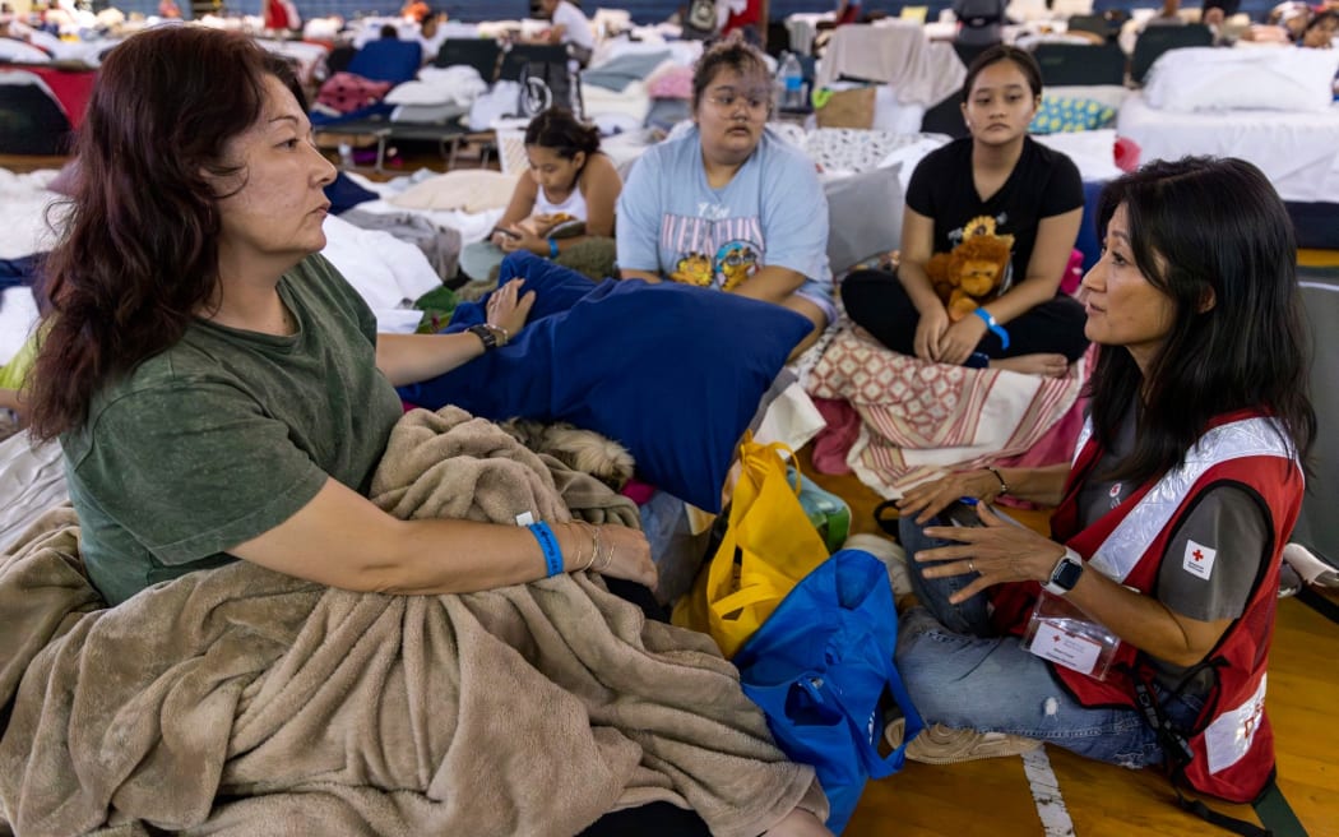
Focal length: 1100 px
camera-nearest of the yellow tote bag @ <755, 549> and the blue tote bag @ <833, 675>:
blue tote bag
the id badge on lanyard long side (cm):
12
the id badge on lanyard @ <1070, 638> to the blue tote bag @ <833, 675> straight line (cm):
32
